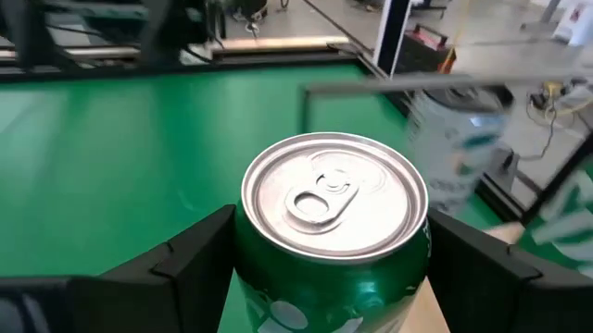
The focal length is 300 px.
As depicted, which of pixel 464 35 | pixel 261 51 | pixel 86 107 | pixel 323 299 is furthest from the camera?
pixel 464 35

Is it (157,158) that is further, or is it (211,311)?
(157,158)

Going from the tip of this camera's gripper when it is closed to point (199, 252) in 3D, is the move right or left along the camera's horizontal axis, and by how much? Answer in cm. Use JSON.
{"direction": "left", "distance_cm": 3.5}

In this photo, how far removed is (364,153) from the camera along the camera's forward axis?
0.322 ft

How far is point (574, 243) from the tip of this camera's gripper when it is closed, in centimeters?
11.9

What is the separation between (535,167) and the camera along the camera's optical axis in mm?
1717

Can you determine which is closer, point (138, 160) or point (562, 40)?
point (138, 160)

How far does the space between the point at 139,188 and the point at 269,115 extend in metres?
0.20

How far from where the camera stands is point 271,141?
0.40 meters

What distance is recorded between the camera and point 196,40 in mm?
301

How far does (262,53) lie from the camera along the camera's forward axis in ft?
1.95

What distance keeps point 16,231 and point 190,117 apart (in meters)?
0.23

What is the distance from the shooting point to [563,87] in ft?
8.30

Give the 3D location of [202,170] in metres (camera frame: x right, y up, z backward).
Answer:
(-0.115, -0.004, -0.349)

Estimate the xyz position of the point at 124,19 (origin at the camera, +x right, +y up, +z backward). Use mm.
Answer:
(-170, 142, -285)

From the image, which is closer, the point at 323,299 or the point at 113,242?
the point at 323,299

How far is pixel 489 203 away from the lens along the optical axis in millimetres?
329

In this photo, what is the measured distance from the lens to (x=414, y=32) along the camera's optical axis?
225.4 cm

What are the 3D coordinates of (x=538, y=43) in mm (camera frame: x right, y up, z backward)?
(2652, 1378, -3298)

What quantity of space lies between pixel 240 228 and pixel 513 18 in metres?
5.18

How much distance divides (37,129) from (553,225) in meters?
0.54

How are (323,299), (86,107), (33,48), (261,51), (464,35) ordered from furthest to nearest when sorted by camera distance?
1. (464,35)
2. (261,51)
3. (86,107)
4. (33,48)
5. (323,299)

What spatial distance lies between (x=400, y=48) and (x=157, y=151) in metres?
2.28

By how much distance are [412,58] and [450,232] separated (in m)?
2.42

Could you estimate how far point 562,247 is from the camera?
0.14m

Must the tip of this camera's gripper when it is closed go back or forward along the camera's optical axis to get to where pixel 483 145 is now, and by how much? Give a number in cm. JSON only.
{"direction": "forward", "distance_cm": 7.1}

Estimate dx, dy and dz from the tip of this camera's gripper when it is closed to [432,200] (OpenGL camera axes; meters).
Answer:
(0.083, -0.005, -0.104)
